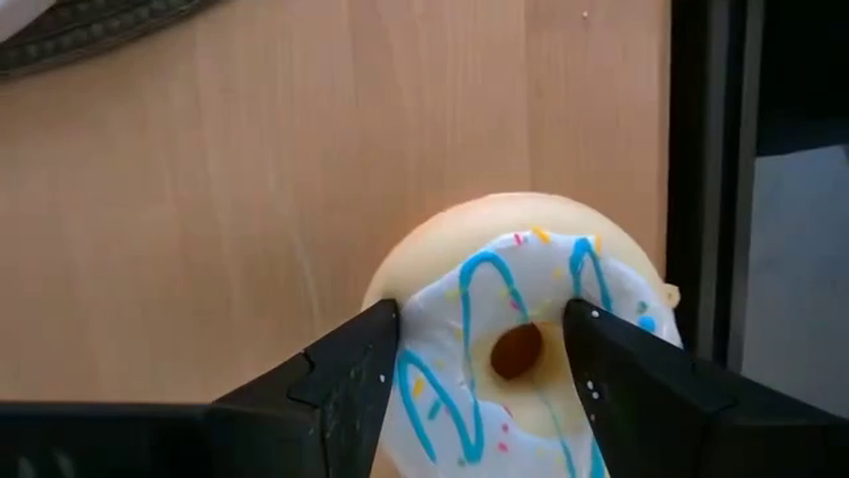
To get the tool pointing straight at the donut, which way do I go and by how much? Answer in centimetres.
Answer: right: 0.2 cm and up: 1.5 cm
